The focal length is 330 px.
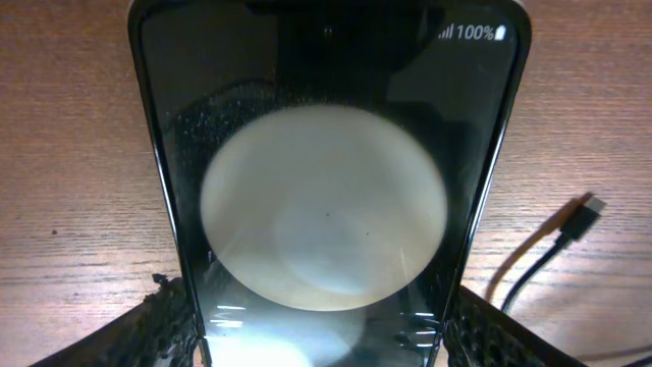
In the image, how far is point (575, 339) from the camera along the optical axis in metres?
0.215

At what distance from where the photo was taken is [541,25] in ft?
0.488

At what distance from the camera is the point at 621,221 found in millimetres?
183

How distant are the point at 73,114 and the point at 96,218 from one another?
58mm

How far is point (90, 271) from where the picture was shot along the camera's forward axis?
19.8cm

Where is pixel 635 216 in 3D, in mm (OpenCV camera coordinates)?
(172, 18, 182)

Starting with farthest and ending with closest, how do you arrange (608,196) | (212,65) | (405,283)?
1. (608,196)
2. (405,283)
3. (212,65)

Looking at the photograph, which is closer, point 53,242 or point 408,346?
point 408,346

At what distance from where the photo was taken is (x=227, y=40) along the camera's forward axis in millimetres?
60

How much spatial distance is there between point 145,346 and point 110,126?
0.440ft

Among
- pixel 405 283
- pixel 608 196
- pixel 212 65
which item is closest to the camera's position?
pixel 212 65

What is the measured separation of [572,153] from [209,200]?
18.2cm

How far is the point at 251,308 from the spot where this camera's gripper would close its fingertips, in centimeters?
2.1

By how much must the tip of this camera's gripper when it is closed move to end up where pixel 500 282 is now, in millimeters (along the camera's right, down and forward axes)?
(106, 26, 103)

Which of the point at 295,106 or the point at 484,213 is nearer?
the point at 295,106

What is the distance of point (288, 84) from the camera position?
0.204ft

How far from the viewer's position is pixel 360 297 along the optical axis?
85 mm

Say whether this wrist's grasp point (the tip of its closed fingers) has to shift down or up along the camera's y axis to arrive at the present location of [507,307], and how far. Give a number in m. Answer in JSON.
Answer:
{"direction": "down", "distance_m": 0.042}

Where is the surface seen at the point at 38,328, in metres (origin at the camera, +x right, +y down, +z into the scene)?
(-0.189, 0.094, 0.215)

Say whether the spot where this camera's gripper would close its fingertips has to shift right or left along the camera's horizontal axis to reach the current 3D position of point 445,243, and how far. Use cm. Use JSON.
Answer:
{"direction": "right", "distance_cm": 2.9}

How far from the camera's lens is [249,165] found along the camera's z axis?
0.069 m

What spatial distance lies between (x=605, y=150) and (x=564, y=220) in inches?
1.65

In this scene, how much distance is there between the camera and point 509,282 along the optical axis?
19.8 centimetres

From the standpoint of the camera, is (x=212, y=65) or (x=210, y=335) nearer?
(x=212, y=65)

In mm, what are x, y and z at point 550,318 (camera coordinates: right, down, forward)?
(142, 85, 208)

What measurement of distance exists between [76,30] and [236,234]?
0.479 ft

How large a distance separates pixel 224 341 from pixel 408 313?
0.170 ft
